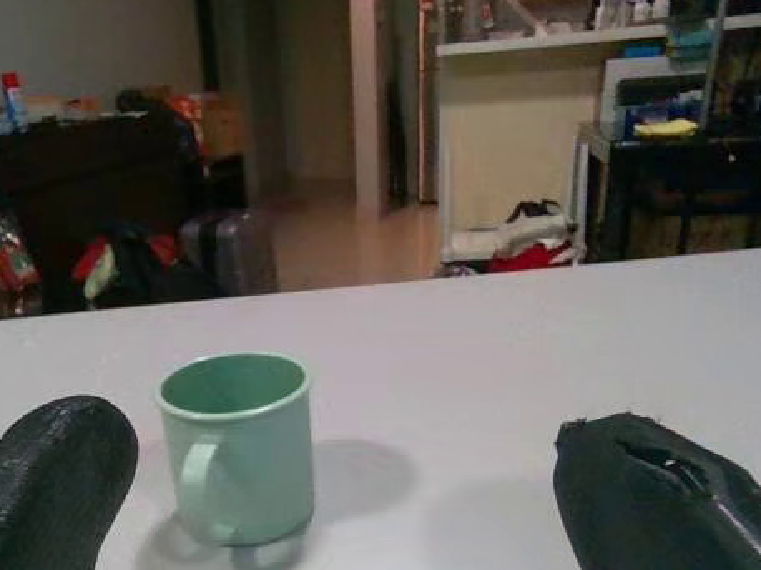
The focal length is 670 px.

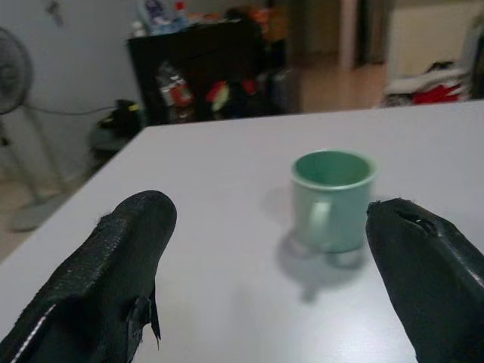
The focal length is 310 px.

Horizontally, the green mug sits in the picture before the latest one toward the left.
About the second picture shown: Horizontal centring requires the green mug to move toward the left.
